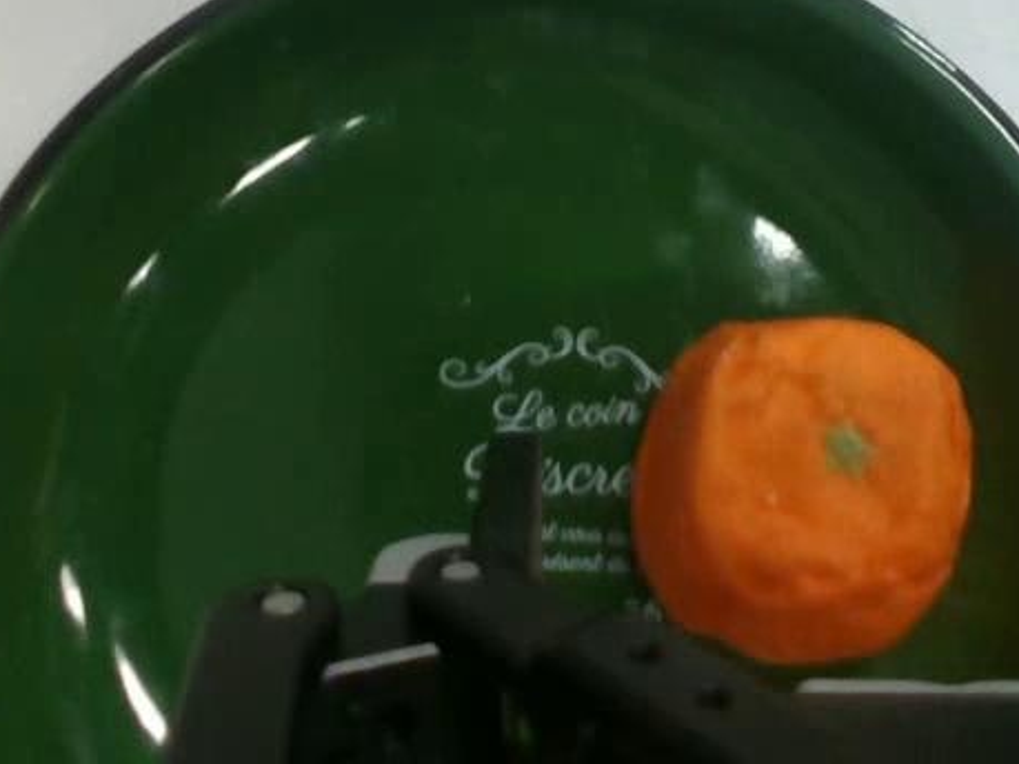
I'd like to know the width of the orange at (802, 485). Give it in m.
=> 0.062 meters.
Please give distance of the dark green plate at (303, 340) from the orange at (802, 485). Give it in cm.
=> 11.0 centimeters.
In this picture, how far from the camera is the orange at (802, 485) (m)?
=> 0.219 meters.
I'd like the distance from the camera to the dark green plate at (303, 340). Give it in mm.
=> 274 millimeters.
